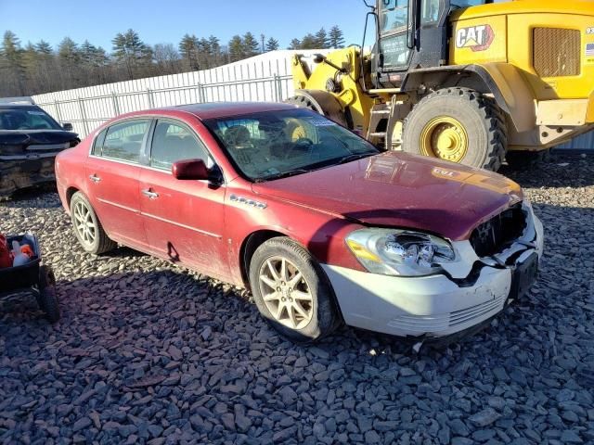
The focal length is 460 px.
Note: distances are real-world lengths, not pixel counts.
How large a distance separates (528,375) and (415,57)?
5639mm

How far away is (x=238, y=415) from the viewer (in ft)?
8.29

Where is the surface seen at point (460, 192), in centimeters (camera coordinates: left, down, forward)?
(-108, -20, 302)

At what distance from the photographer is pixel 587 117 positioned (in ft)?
18.9

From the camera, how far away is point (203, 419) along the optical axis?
2521 mm

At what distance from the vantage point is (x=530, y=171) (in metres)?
7.89

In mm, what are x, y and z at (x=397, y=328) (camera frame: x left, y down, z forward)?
(-586, 618, 2674)

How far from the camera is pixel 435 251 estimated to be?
2.62 meters

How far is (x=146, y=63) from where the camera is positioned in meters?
58.9

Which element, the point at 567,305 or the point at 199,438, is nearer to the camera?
the point at 199,438

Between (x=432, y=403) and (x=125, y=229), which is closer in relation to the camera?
(x=432, y=403)

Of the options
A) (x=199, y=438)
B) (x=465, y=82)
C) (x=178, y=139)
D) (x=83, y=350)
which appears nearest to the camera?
(x=199, y=438)

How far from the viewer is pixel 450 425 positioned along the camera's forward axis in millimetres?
2361

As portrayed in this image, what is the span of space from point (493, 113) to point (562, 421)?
15.7 ft

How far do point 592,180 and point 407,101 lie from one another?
3177 mm

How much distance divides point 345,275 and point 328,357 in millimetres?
616

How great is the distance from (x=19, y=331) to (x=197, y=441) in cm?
205

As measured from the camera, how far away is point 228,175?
3.39 metres

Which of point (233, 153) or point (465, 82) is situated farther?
point (465, 82)

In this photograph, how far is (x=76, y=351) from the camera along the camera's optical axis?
10.6 feet

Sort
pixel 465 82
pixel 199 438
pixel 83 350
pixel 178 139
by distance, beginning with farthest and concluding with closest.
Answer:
pixel 465 82, pixel 178 139, pixel 83 350, pixel 199 438

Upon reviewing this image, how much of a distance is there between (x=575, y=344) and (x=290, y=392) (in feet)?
6.14

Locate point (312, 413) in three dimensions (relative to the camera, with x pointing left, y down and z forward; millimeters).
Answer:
(-84, 1050, 2518)
